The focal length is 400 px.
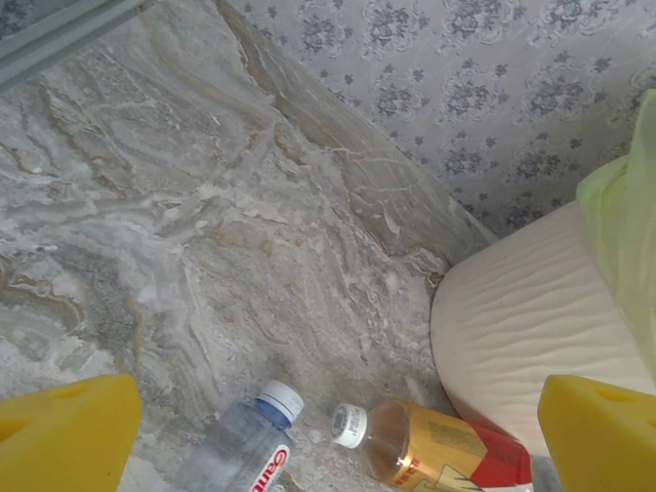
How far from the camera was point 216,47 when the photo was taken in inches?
16.75

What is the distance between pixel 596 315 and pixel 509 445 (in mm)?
156

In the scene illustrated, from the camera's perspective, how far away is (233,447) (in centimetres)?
26.3

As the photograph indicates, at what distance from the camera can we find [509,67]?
1.318ft

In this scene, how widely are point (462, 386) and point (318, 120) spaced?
1.046ft

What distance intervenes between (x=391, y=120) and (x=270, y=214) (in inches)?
8.68

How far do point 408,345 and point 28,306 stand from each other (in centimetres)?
32.1

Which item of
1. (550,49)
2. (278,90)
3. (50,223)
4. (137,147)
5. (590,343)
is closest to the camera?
(590,343)

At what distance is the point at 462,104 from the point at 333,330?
0.290 meters

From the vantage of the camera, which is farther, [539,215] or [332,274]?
[539,215]

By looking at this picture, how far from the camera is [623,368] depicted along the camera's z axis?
24.3cm

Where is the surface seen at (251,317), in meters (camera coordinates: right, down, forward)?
(-0.069, 0.060, 0.341)

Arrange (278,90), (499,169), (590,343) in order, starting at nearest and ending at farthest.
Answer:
(590,343), (278,90), (499,169)

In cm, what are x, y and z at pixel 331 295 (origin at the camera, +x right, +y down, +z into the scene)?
(-0.1, 4.7, 38.6)

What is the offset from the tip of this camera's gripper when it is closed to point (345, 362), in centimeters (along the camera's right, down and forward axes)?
(1.1, 7.1, 27.6)

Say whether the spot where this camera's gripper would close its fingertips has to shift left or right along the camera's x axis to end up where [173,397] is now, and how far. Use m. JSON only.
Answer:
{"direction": "left", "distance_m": 0.118}

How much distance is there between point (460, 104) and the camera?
1.483 feet

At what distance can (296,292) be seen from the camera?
369mm

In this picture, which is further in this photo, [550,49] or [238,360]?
[550,49]

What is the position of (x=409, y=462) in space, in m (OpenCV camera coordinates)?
(0.057, 0.161, 0.297)

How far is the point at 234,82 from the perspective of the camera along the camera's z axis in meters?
0.421

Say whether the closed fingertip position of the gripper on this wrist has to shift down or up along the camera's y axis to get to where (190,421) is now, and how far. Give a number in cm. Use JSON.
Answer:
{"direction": "down", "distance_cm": 9.3}

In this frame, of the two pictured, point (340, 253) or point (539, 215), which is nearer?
point (340, 253)

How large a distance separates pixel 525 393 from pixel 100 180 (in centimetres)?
37.6

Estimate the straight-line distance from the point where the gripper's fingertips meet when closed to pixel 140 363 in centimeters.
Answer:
24.7

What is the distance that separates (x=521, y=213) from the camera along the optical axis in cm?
53.0

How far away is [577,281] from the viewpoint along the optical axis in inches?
11.08
